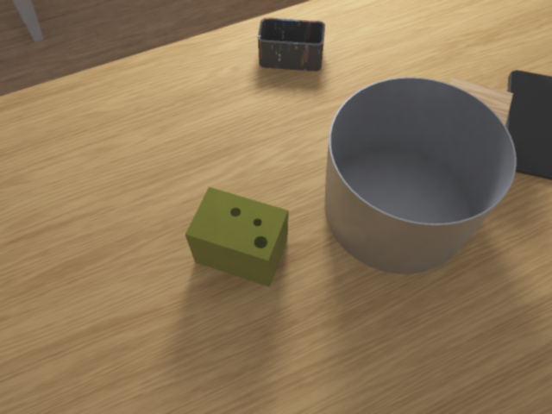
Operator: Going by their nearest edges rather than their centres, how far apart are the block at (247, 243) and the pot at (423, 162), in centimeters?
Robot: 4.3 cm.
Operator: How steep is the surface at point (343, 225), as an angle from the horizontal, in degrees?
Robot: 87°.
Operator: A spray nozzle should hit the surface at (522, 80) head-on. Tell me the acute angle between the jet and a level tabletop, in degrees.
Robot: 90°.
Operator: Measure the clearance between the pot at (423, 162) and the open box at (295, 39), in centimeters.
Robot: 13.8 cm.
